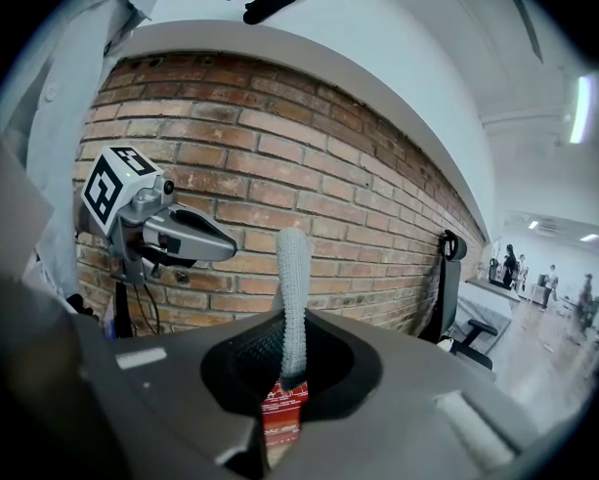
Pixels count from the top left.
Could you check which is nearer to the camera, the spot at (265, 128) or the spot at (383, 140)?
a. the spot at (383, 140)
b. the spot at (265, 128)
b
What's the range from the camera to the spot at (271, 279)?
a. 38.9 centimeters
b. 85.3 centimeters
a
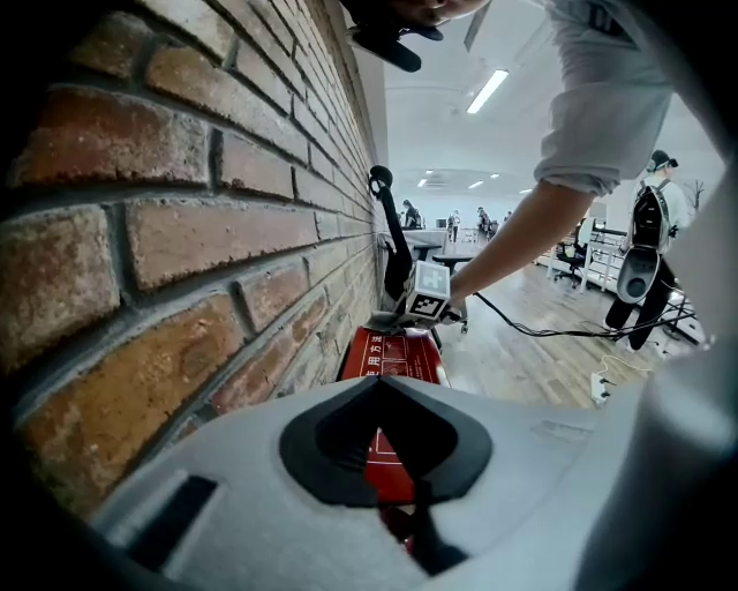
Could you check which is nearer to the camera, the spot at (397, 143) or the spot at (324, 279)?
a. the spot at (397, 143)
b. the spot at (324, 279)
b
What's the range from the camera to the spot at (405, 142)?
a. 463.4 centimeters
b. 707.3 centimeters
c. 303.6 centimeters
c
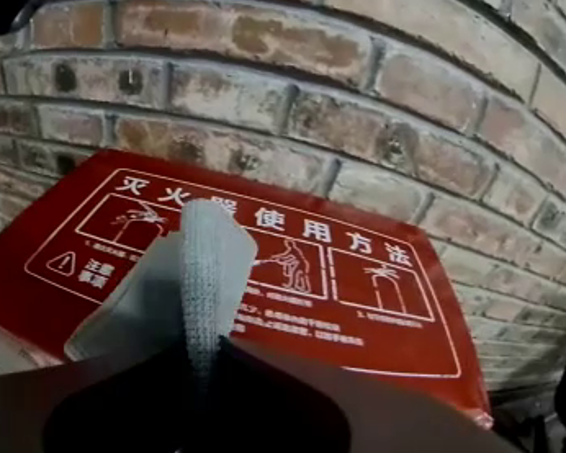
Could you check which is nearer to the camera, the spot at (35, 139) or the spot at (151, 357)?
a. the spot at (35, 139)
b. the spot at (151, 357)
b
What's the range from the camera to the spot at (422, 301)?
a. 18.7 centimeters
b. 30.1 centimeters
a
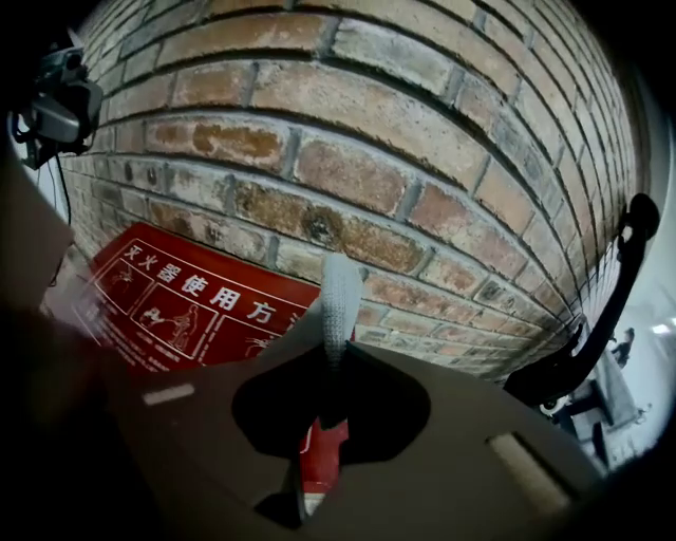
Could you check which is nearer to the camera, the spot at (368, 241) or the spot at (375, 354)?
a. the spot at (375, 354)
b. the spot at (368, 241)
a
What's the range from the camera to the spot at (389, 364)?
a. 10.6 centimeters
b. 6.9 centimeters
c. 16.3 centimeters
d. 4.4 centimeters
b
